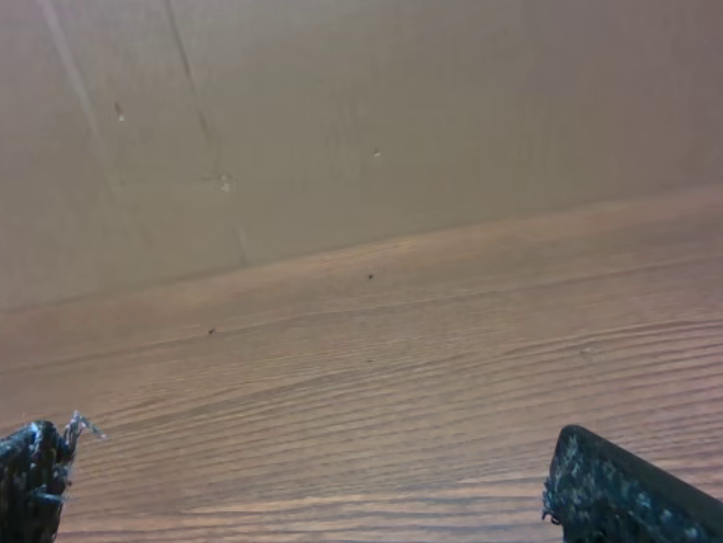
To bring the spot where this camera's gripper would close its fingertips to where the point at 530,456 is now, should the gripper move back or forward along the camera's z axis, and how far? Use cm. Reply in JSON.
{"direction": "forward", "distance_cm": 21.3}

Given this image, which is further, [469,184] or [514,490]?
[469,184]

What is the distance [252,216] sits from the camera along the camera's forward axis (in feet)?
2.05

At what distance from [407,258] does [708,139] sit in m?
0.36

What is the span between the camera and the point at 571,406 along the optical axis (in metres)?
0.34

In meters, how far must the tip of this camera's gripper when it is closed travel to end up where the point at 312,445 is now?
0.27

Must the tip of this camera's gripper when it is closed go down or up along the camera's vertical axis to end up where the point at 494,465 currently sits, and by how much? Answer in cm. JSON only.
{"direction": "down", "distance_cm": 8.3}

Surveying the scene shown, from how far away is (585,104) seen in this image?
569mm

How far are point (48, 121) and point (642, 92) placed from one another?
0.69 m

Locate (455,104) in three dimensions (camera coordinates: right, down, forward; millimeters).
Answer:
(106, -190, 568)

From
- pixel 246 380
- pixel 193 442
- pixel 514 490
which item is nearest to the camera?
pixel 514 490

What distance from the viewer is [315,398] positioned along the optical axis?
388mm

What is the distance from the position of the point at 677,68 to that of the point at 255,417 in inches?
22.19

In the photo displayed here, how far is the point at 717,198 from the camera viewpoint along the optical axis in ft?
1.84

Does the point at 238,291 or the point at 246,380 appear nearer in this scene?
the point at 246,380

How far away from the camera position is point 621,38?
540 mm

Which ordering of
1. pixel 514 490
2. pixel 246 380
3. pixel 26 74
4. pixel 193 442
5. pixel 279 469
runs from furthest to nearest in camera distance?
pixel 26 74, pixel 246 380, pixel 193 442, pixel 279 469, pixel 514 490

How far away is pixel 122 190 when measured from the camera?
60.5 cm

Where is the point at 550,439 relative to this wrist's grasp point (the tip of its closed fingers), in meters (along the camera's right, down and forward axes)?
(0.126, 0.070, 0.222)

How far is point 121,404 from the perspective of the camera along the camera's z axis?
428 millimetres

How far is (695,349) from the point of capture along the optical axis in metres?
0.36

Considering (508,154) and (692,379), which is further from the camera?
(508,154)

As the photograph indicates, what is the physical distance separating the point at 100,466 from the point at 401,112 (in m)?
0.47

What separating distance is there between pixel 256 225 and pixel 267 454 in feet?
1.15

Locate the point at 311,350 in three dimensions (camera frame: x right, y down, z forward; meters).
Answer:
(-0.047, 0.073, 0.449)

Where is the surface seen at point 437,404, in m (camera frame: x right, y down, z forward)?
(0.054, 0.096, 0.360)

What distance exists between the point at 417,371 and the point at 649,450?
0.16 metres
